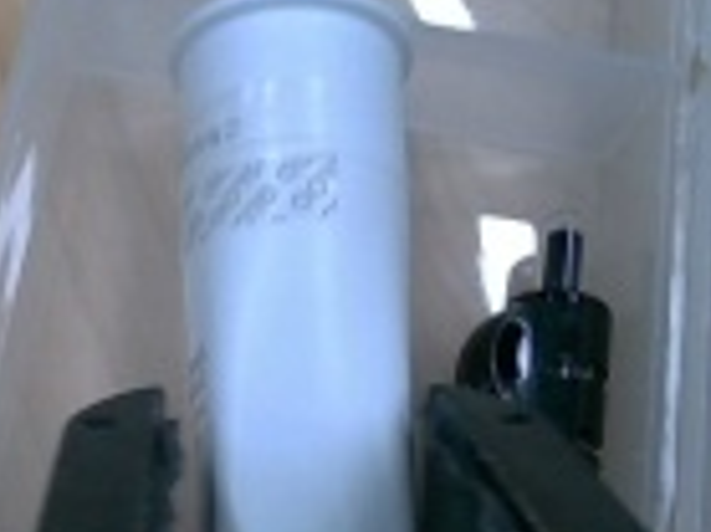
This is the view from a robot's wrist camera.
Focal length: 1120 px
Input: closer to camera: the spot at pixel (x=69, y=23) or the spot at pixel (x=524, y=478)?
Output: The spot at pixel (x=524, y=478)
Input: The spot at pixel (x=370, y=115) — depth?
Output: ~9.3cm
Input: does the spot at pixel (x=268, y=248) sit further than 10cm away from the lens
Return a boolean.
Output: False
